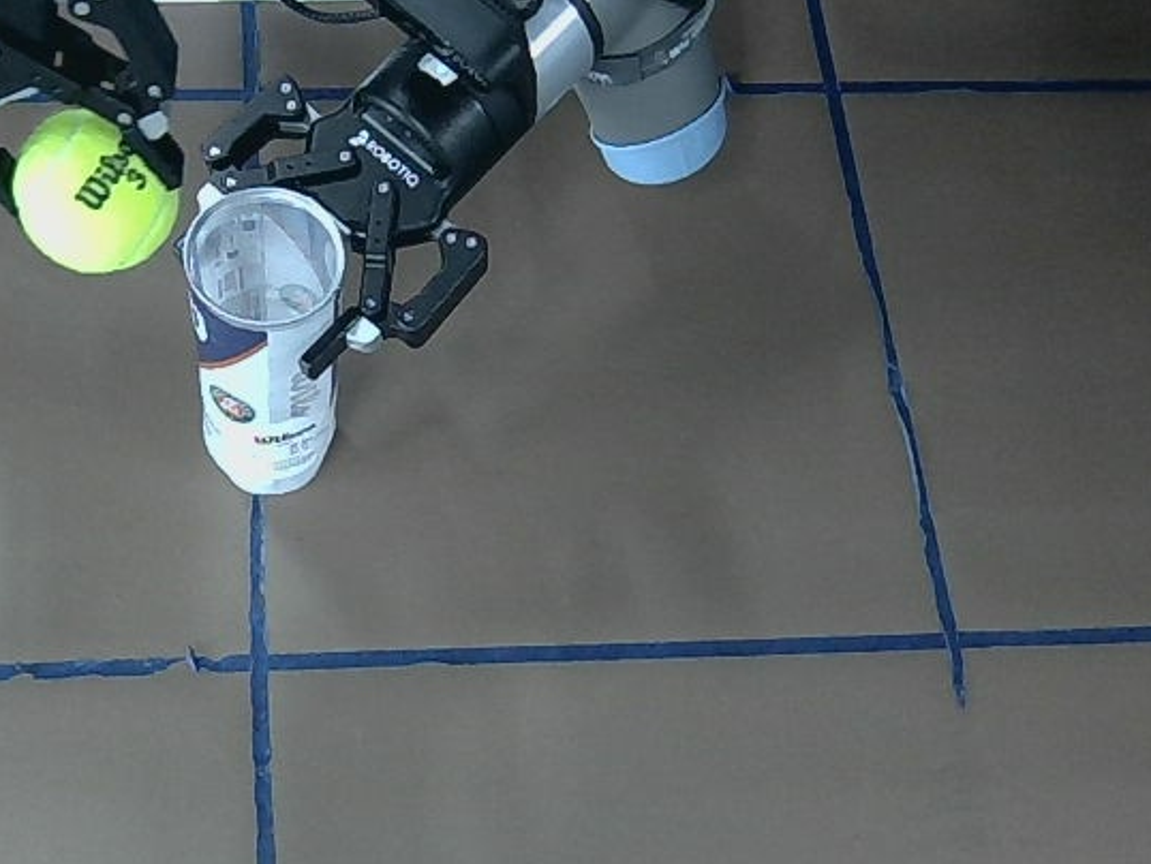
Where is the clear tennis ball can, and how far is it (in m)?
(264, 268), 0.772 m
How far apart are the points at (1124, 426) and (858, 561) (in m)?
0.20
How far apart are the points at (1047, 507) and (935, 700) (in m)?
0.15
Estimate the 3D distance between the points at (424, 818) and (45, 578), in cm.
25.5
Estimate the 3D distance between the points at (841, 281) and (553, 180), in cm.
19.9
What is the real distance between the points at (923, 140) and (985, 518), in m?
0.28
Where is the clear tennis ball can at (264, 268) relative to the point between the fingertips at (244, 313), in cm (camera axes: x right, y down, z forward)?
0.6, -3.0, 5.2
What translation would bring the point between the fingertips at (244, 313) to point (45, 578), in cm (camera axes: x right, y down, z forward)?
-12.5, 13.7, 13.0
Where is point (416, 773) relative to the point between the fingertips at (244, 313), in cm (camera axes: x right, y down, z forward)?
8.7, 24.2, 9.2
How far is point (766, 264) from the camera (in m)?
0.96
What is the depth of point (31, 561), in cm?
85.5
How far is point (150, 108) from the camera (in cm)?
59.5
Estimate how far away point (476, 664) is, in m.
0.84
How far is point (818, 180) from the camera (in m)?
0.99
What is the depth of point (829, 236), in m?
0.97
